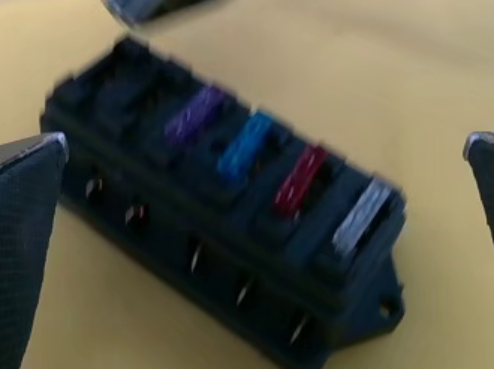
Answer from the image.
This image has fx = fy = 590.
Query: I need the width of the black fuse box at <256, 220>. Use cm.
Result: Roughly 4.8 centimetres.
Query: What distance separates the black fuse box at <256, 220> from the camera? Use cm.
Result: Roughly 12.8 centimetres.
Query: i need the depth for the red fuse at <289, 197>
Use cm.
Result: Roughly 13.1 centimetres.
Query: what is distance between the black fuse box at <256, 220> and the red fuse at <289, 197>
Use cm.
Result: Roughly 0.9 centimetres.
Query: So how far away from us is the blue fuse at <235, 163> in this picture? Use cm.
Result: Roughly 13.6 centimetres.
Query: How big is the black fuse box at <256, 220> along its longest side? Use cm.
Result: Roughly 10.2 centimetres.
